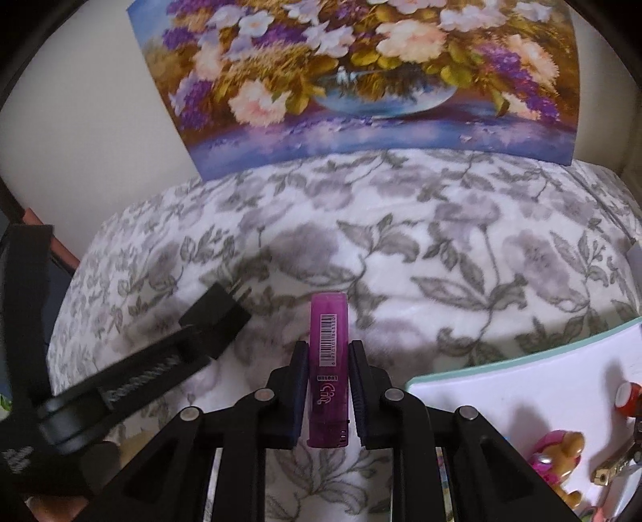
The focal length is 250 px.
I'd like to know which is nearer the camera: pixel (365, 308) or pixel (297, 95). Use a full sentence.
Depth-wise, of pixel (365, 308) and pixel (297, 95), the nearer is pixel (365, 308).
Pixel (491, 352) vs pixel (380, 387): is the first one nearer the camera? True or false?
False
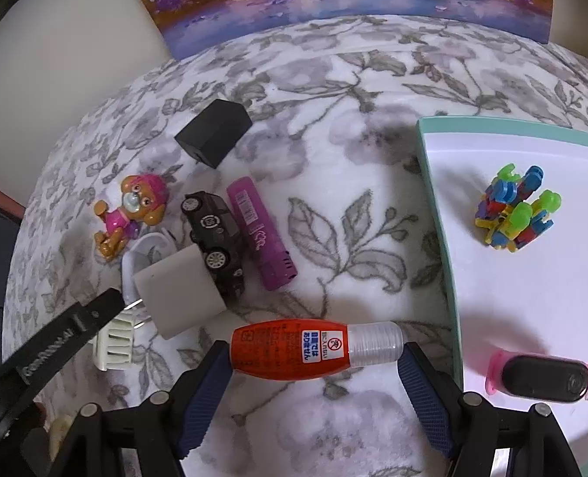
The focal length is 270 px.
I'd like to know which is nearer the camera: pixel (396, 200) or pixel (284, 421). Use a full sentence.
Depth-wise, of pixel (396, 200) and pixel (284, 421), the nearer is pixel (284, 421).
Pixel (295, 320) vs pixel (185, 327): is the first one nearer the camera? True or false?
True
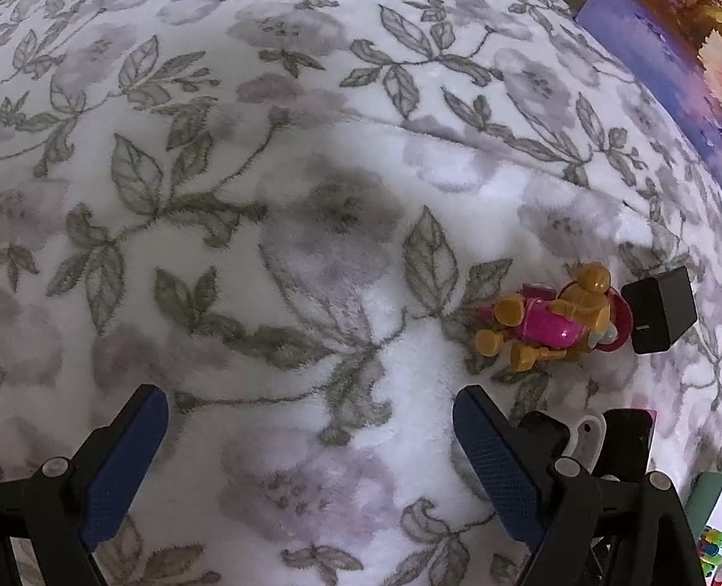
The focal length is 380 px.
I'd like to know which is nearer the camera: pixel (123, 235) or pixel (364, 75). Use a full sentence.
Depth-wise, of pixel (123, 235) and pixel (364, 75), the nearer is pixel (123, 235).
